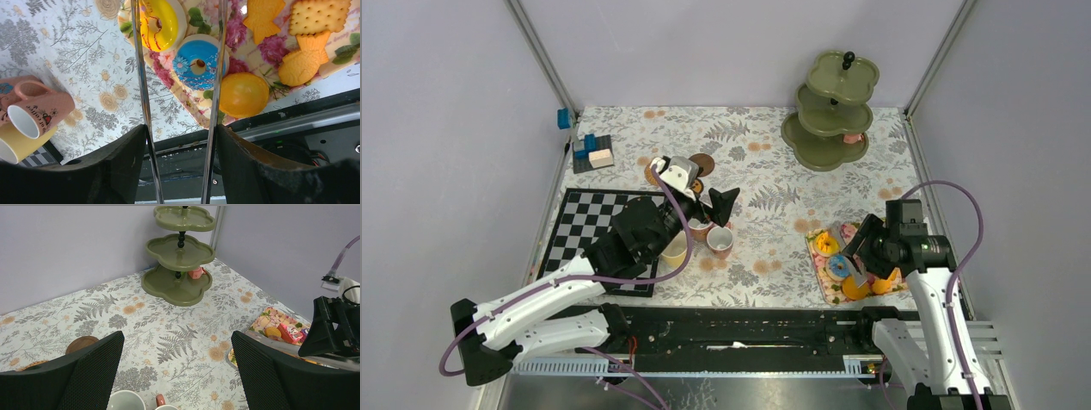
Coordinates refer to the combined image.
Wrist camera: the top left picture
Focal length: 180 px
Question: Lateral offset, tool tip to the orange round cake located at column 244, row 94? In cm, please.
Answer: 7.3 cm right

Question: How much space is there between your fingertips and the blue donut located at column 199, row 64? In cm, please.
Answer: Roughly 11.1 cm

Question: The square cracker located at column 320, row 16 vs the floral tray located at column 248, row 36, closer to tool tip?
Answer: The floral tray

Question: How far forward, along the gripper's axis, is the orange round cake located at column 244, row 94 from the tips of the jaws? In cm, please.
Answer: Roughly 6.4 cm

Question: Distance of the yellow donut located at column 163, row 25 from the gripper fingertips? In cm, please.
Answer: Roughly 12.6 cm

